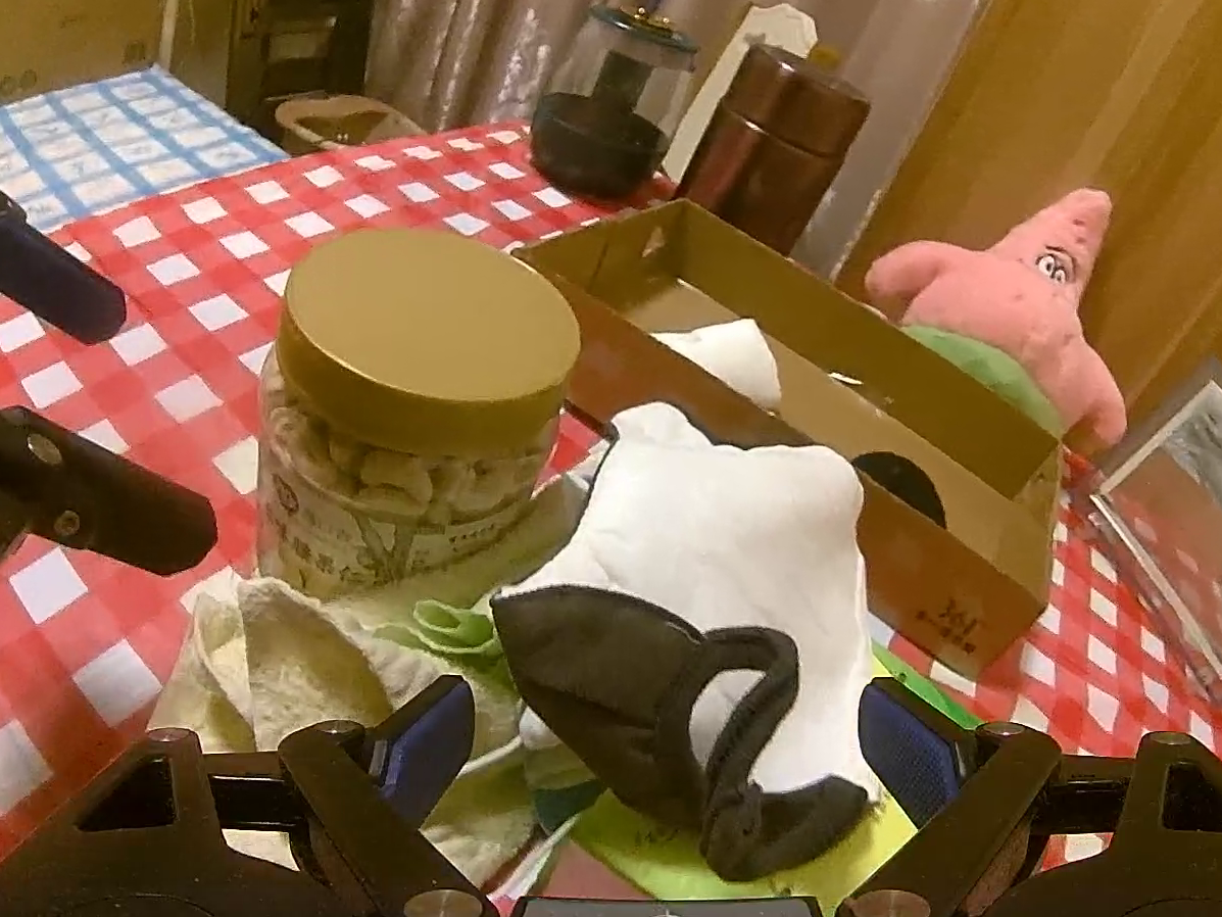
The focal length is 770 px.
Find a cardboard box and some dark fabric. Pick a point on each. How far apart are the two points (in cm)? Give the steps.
Cardboard box: pixel (965, 585), depth ≈ 35.2 cm
Dark fabric: pixel (602, 664), depth ≈ 14.4 cm
Difference in the image plane ≈ 15.8 cm
Depth difference = 35.2 - 14.4 = 20.8 cm
Distance = sqrt(difference in the image plane^2 + depth difference^2) = sqrt(15.8^2 + 20.8^2) = 26.1 cm
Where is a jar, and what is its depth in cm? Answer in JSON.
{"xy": [414, 373], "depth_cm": 18.7}
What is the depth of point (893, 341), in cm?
52.0
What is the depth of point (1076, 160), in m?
0.54
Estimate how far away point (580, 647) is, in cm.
14.3
